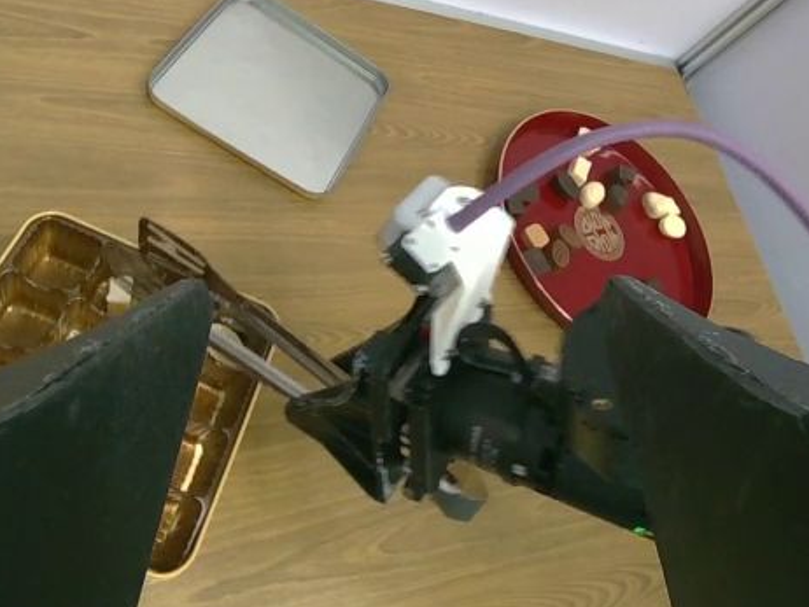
the grey square tray near (258, 76) to the red plate near (624, 242) straight line: 44.0 cm
the red plate depth estimate: 77.8 cm
width (the grey square tray): 18.8 cm
